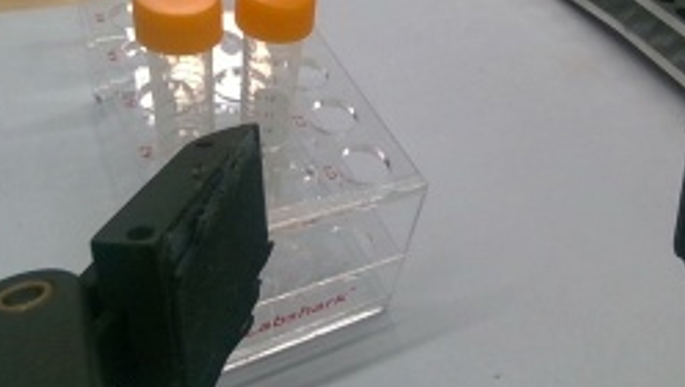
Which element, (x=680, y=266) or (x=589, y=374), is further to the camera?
(x=680, y=266)

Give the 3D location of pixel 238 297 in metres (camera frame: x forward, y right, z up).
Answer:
(0.089, -0.014, -0.015)

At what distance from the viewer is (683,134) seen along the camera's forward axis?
341 mm

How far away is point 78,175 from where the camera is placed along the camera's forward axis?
263 mm

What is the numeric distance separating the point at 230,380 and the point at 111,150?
0.402ft

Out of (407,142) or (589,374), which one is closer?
(589,374)

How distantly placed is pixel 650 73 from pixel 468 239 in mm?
216

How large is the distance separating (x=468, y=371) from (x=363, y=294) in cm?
4.9

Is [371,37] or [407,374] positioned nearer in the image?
[407,374]

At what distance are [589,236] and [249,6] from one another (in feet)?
0.65

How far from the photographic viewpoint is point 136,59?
20.9 centimetres

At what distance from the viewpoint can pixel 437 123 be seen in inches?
12.45

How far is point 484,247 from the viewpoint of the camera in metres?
0.26

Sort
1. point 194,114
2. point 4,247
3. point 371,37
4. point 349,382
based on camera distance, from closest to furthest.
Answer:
1. point 194,114
2. point 349,382
3. point 4,247
4. point 371,37

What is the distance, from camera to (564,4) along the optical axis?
1.414ft

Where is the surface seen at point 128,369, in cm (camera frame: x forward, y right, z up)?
(7.4, -2.4, -2.0)

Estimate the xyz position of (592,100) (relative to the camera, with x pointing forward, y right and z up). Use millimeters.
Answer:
(350, 153, 57)

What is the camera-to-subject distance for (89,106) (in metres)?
0.29

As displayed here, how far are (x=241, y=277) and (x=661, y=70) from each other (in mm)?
389

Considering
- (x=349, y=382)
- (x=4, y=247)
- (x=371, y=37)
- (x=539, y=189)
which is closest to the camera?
(x=349, y=382)

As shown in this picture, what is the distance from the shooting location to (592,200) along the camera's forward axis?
29.1cm

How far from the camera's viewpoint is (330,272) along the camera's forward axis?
0.20m
